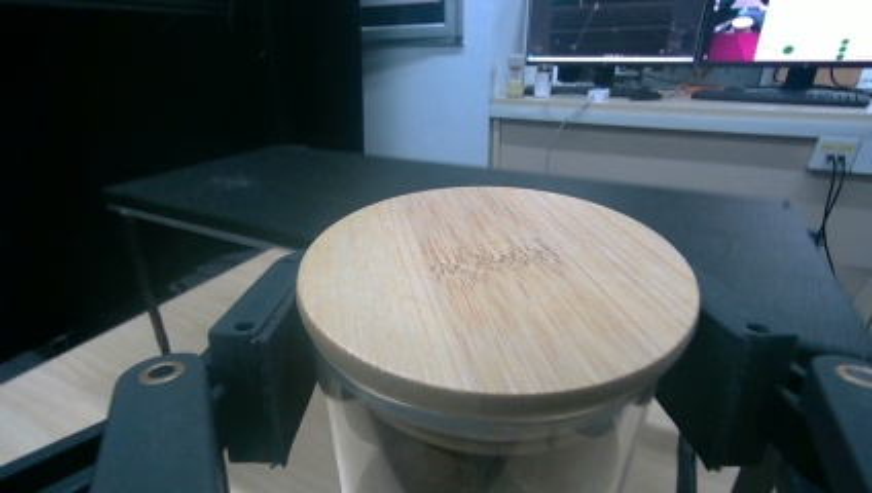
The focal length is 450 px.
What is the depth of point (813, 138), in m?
1.205
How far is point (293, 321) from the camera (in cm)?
7.7
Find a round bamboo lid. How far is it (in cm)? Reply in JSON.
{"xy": [498, 302], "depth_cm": 6.5}
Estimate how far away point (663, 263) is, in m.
0.075
